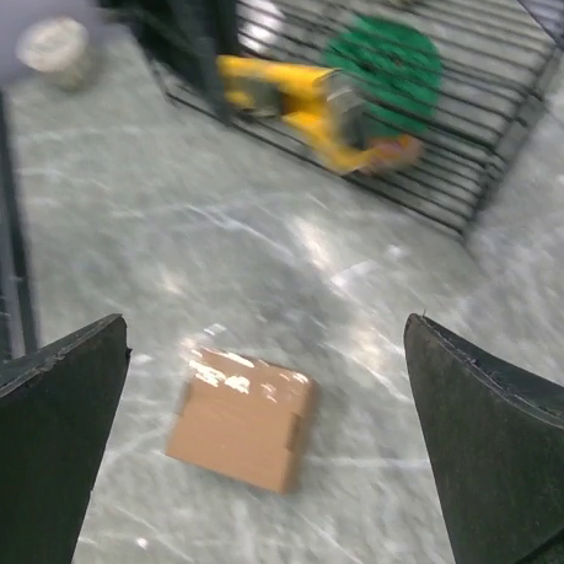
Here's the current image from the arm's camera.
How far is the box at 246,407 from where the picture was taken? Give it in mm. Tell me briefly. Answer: The estimated depth of the box at 246,407 from the camera is 427 mm.
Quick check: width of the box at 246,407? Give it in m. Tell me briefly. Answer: A grasp on the box at 246,407 requires a jaw opening of about 0.117 m.
